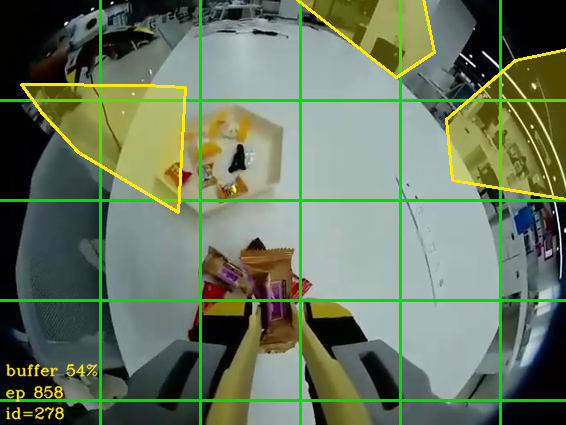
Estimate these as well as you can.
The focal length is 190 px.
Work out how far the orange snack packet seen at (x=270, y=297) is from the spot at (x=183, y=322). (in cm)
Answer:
16.3 cm.
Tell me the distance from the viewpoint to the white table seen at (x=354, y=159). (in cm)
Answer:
34.3 cm.
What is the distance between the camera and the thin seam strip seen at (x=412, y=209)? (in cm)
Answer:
32.5 cm.
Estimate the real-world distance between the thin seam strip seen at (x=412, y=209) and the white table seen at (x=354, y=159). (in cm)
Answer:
16.6 cm.
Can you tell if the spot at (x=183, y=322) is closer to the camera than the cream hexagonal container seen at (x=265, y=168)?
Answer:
Yep.
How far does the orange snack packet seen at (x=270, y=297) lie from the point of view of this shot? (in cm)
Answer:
12.2 cm.
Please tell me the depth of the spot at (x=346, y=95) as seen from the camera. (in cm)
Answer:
45.4 cm.
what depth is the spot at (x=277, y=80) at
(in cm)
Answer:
42.6 cm.
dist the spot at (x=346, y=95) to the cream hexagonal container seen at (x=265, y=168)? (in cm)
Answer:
40.2 cm.
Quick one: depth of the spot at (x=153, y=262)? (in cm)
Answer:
21.6 cm.
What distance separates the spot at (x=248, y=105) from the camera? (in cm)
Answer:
36.0 cm.
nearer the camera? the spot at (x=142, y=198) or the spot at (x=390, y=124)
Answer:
The spot at (x=142, y=198).
